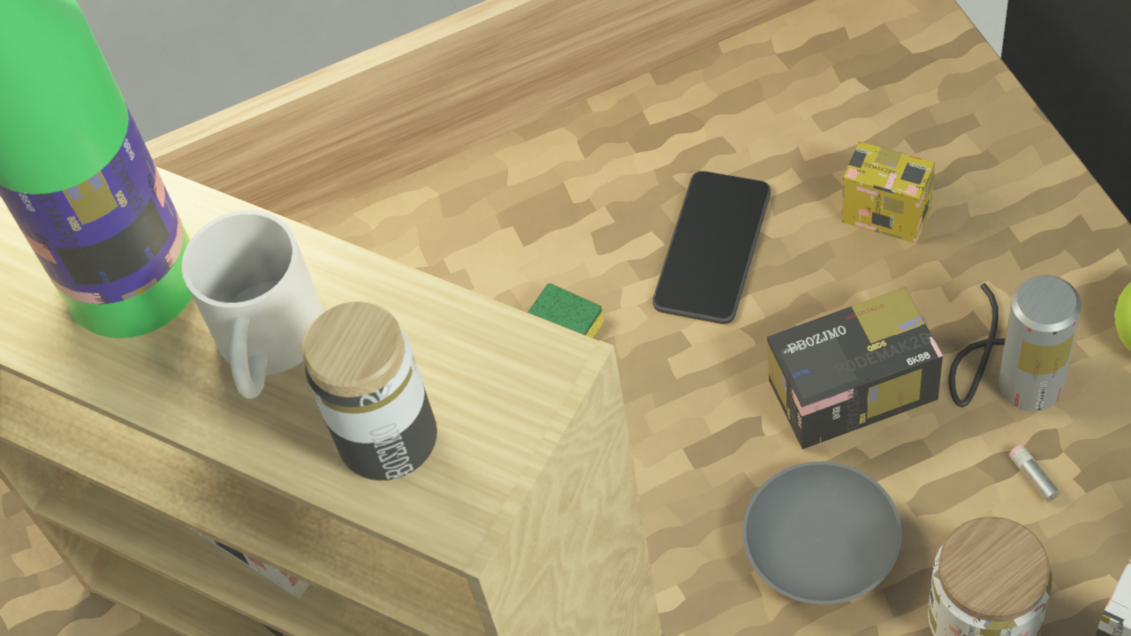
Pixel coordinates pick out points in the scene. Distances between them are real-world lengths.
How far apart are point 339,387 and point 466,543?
130 millimetres

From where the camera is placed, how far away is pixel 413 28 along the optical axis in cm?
296.5

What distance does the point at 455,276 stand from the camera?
1.754 metres

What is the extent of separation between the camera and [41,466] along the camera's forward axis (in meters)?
1.485

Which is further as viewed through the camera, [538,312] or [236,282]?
[538,312]

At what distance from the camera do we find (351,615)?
141.9 centimetres

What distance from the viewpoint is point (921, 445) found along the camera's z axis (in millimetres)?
1613

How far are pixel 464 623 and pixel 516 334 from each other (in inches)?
7.78

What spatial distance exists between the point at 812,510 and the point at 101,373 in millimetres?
631

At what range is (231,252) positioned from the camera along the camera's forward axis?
1.192 metres

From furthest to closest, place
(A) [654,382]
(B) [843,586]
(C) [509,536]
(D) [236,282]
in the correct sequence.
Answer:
(A) [654,382] > (B) [843,586] > (D) [236,282] > (C) [509,536]

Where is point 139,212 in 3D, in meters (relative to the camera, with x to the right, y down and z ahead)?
(-0.250, -0.062, 1.143)

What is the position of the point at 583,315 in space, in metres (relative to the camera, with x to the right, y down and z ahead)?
(0.016, -0.002, 1.688)

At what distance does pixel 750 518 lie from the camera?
1568 mm

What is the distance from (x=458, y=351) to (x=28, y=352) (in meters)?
0.273

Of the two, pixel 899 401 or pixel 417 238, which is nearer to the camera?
pixel 899 401

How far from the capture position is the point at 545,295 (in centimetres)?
170.3
